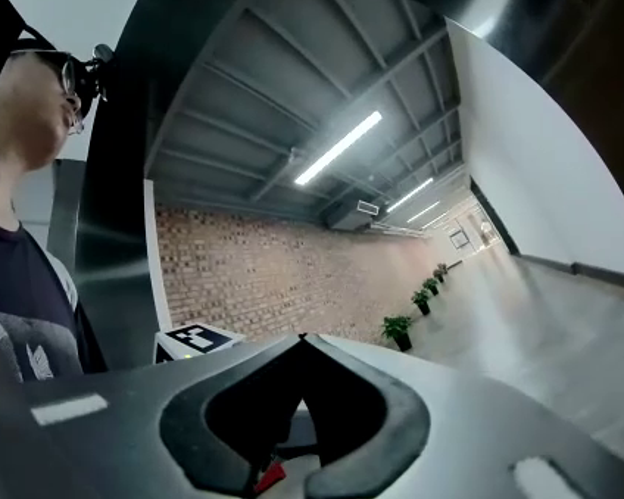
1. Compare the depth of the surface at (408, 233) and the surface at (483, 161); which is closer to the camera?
surface at (483, 161)
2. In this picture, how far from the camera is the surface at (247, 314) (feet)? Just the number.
7.1
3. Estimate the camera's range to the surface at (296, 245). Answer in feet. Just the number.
11.0
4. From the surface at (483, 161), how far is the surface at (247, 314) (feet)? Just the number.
13.5
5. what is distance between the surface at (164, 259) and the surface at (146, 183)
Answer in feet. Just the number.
2.7
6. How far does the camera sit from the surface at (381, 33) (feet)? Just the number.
4.7
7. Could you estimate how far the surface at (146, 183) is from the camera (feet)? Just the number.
6.1
